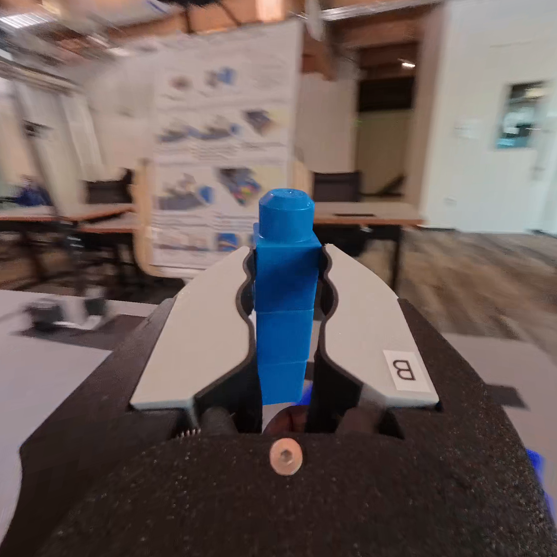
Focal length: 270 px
depth of the blue block tower @ (284, 297): 0.14 m.
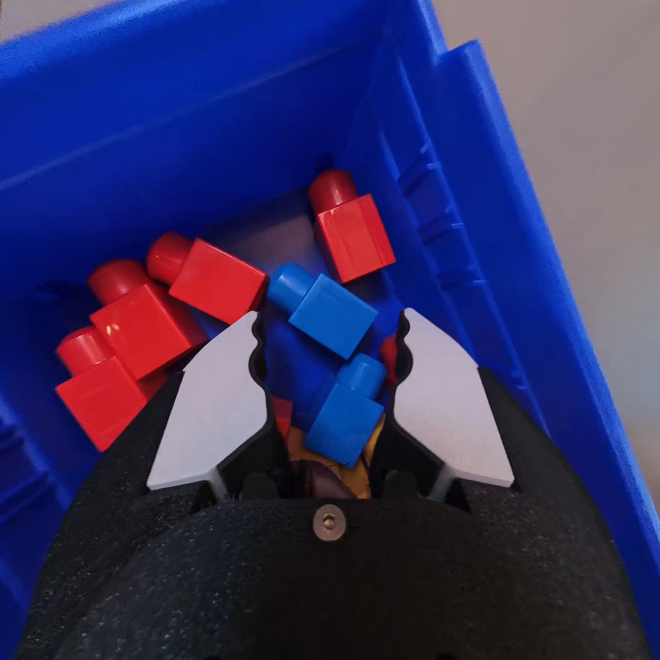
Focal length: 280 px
depth of the blue bin @ (464, 214): 0.10 m.
